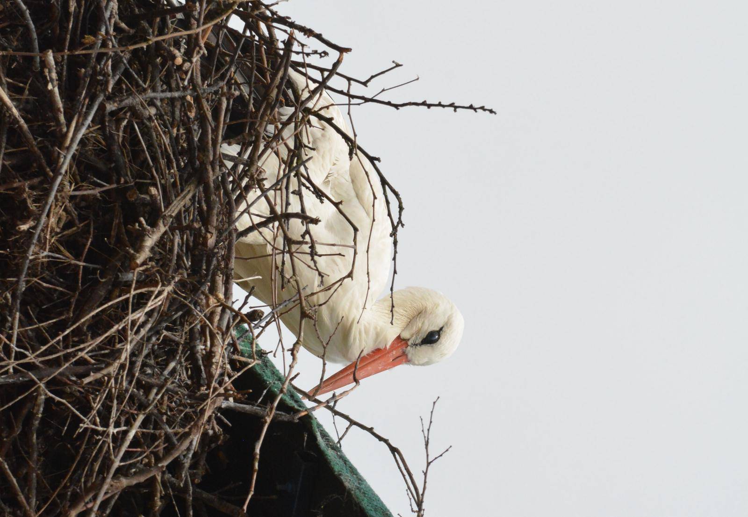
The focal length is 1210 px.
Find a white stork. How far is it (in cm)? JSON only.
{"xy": [360, 293], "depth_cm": 192.4}
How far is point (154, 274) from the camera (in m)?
1.32
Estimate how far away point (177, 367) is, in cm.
136.6
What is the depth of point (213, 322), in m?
1.34
